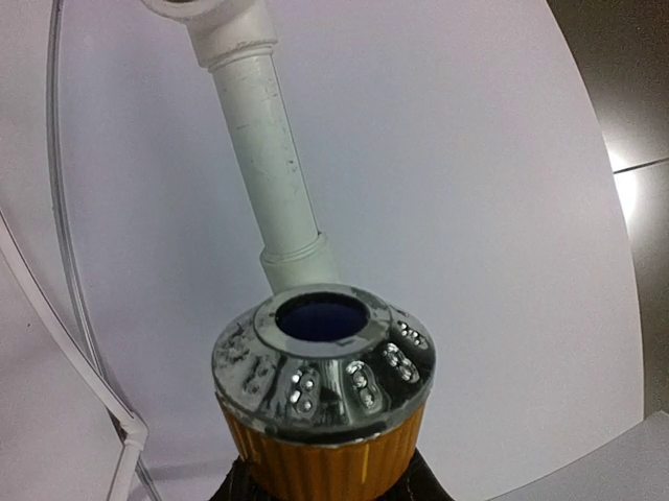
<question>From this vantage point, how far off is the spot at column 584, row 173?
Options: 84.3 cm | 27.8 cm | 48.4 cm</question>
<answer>48.4 cm</answer>
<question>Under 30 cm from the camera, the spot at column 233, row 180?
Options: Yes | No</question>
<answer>No</answer>
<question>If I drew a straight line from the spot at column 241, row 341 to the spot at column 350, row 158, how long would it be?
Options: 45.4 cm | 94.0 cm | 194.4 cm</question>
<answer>45.4 cm</answer>
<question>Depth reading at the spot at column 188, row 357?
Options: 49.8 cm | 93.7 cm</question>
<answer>49.8 cm</answer>
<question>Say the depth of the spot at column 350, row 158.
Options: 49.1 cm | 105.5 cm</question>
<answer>49.1 cm</answer>
